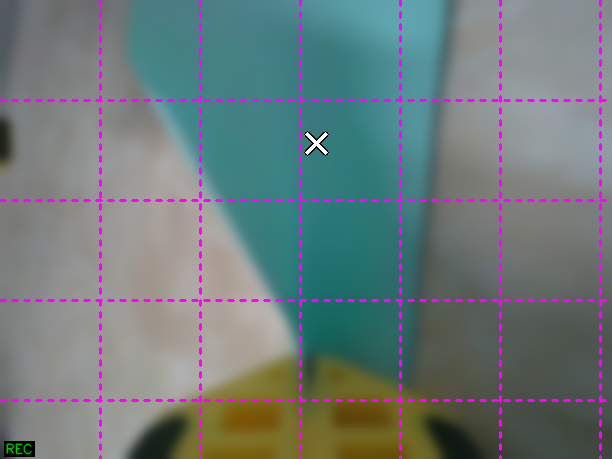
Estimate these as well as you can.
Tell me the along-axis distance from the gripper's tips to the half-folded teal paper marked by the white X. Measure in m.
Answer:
0.020
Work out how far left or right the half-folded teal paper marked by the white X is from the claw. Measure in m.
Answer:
0.002 to the right
